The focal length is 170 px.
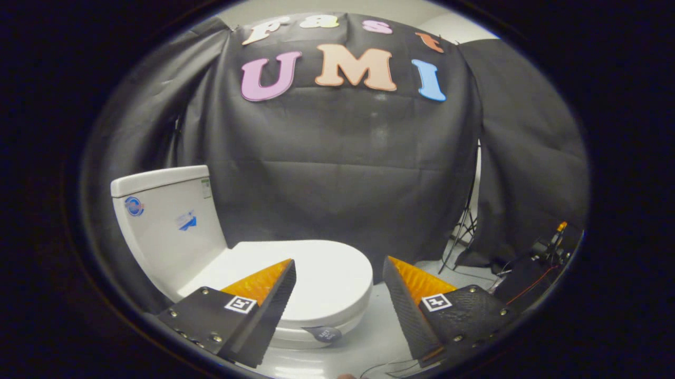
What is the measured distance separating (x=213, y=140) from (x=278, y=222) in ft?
1.87

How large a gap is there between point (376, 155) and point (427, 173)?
0.25 m

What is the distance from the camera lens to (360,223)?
0.73 m

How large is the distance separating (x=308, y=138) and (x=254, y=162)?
0.875 ft

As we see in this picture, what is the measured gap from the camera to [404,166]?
2.250 ft

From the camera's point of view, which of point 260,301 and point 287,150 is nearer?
point 260,301

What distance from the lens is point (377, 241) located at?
2.472 feet

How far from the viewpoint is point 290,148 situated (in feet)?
2.19

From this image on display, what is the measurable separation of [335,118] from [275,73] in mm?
440

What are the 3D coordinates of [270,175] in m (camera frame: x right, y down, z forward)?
(-0.306, -0.104, 0.685)

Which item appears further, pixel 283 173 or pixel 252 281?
pixel 283 173

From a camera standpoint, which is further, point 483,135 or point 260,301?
point 483,135

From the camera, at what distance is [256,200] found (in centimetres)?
70.7

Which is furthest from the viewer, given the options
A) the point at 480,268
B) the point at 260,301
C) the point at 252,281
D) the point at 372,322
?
the point at 480,268

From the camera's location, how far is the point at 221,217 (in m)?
0.72

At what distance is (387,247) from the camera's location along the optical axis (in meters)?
0.77

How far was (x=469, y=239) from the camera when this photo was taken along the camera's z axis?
2.919 ft

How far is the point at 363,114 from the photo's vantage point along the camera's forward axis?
0.65 metres

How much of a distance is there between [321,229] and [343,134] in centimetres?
46.7

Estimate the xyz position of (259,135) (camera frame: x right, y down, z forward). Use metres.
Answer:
(-0.364, -0.309, 0.652)

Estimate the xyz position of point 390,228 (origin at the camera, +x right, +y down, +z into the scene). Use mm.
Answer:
(216, 163, 742)

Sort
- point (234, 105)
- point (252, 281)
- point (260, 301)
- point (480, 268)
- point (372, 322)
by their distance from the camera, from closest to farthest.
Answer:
point (260, 301)
point (252, 281)
point (372, 322)
point (234, 105)
point (480, 268)

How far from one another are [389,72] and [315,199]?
0.78 m
